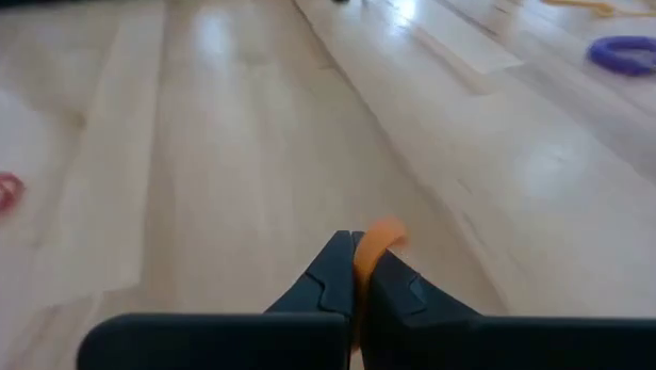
Which is the closer of the two, the surface at <335, 229> or the surface at <474, 116>?
(a) the surface at <335, 229>
(b) the surface at <474, 116>
a
How much distance separates the camera from the surface at <654, 139>?
(a) 11.6 inches
(b) 7.8 inches
(c) 3.5 inches
(d) 5.2 inches
b
In terms of distance to the camera, which is greater: the surface at <293, 92> or the surface at <399, 205>?
(a) the surface at <293, 92>
(b) the surface at <399, 205>
a
i need the depth for the surface at <394, 291>
(a) 1.3 inches
(b) 0.6 inches
(c) 0.3 inches
(d) 2.7 inches
d
What's the depth to the surface at <495, 154>?
(a) 4.5 inches
(b) 7.6 inches
b
How far would I have to move to get from the surface at <293, 92> to the surface at <474, 116> in a straight line?
(a) 2.3 inches
(b) 3.3 inches
(c) 4.8 inches
c
